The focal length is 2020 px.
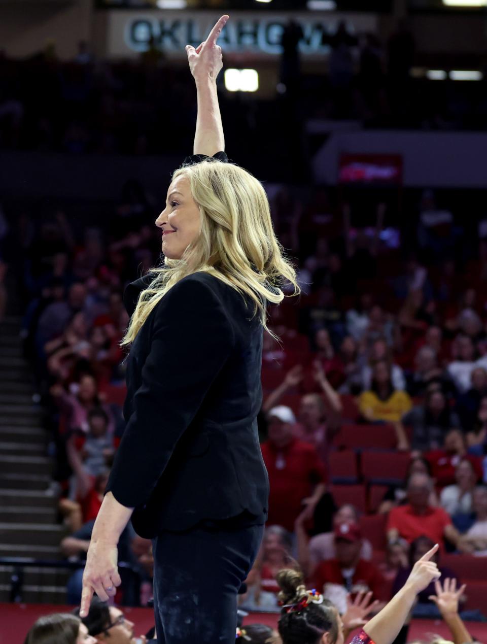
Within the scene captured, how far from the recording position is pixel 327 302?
64.6 feet

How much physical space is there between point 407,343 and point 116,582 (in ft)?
50.7

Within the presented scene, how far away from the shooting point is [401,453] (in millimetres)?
14547

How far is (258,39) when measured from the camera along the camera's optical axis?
3319 cm

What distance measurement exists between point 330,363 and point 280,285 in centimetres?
1265

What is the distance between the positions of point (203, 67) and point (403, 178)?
2143 cm

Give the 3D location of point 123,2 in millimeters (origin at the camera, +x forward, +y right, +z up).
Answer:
(33562, -1989, 5299)

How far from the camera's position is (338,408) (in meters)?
15.3

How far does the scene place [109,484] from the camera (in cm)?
384

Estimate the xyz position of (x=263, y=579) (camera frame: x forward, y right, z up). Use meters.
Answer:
(10.77, 0.10, -1.37)

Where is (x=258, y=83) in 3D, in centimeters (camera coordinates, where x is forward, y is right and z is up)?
(3300, 25, 388)

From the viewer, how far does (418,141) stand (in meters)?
26.7

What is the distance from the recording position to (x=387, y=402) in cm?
1620

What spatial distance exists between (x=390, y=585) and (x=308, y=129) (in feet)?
57.0

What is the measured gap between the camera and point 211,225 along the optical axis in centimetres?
416

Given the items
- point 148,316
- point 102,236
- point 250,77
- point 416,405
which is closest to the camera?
point 148,316

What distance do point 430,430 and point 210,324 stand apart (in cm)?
1173

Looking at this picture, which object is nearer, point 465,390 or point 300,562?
point 300,562

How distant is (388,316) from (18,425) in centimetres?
388

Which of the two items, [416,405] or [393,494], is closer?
[393,494]

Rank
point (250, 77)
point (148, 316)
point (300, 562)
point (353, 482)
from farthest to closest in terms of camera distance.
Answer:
point (250, 77)
point (353, 482)
point (300, 562)
point (148, 316)

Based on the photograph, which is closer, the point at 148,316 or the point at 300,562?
the point at 148,316

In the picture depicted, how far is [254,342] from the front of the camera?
13.7ft
